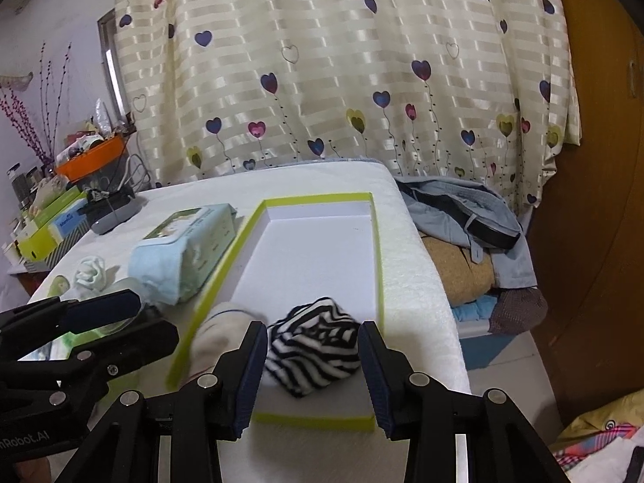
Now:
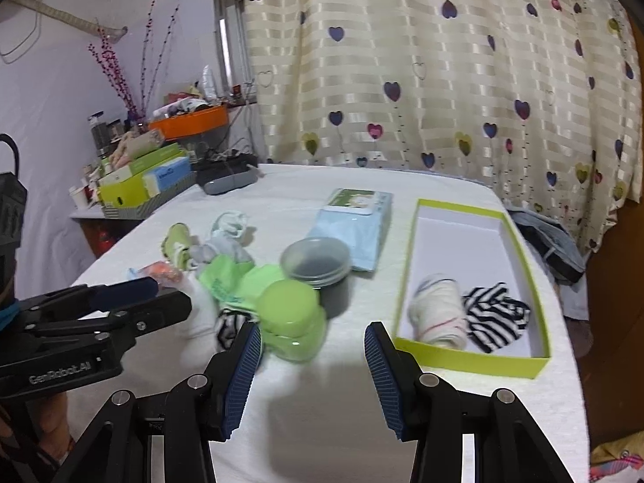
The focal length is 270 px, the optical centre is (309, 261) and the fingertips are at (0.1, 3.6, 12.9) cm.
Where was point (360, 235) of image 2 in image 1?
[165, 267]
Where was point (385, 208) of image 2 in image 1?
[204, 227]
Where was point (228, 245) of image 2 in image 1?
[77, 295]
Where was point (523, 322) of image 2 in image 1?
[353, 351]
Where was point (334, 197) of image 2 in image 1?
[156, 227]
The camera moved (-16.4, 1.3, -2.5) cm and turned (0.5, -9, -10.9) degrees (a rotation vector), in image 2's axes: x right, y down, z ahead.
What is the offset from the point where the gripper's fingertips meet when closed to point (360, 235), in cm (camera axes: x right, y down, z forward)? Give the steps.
In image 1: (165, 267)
Lens distortion: too large to triangulate
Depth: about 29.6 cm
Right of the camera = (x - centre x) * depth / focal length = (360 - 309) * 29.6 / 270 = 5.6 cm
Down from the camera = (y - centre y) * depth / focal length = (235 - 261) * 29.6 / 270 = -2.9 cm
From the fingertips = (right, down, depth) - fingertips = (5.6, -2.9, 29.6) - (0.1, 3.6, 12.9) = (5.5, -6.5, 16.7) cm
Between the fingers? no
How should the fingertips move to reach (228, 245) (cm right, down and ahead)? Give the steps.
In image 1: (77, 295)
Lens distortion: too large to triangulate
Depth: about 31.7 cm
Right of the camera: about -9.8 cm
Down from the camera: about -1.9 cm
From the fingertips = (right, down, depth) - fingertips = (-9.8, -1.9, 31.7) - (0.1, 3.6, 12.9) = (-9.9, -5.5, 18.8) cm
Between the fingers? no
